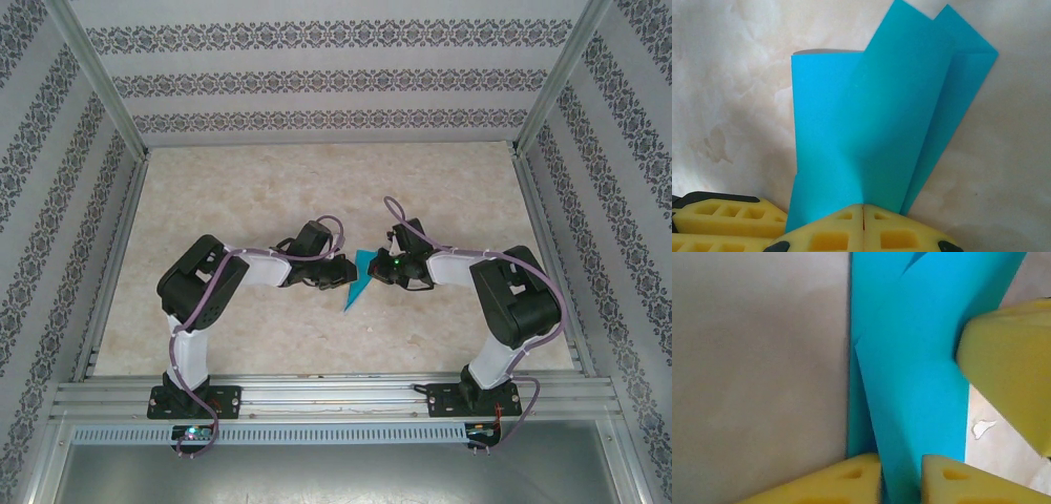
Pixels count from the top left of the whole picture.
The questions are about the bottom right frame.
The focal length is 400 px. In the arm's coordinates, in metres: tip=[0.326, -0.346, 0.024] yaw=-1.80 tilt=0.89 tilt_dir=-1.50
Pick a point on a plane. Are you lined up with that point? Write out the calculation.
Plane: pixel (926, 267)
Where the gripper would land if lowered vertically: (889, 467)
Offset right in the image ≈ 0.015 m
Offset up in the image ≈ 0.048 m
Image right, in the arm's axes = (cos(yaw), sin(yaw)) = (cos(-1.80), sin(-1.80)) = (-0.227, -0.974)
Image up, in the arm's axes = (-sin(yaw), cos(yaw)) = (0.974, -0.227)
Move = offset right × image right + offset up × image up = 0.015 × (-0.227, -0.974) + 0.048 × (0.974, -0.227) = (0.043, -0.026) m
Goal = tip + move = (0.326, -0.346) + (0.043, -0.026) = (0.369, -0.372) m
Length of the move = √(0.043² + (-0.026)²) = 0.050 m
Lined up (within 0.02 m)? 0.050 ≥ 0.02, so no
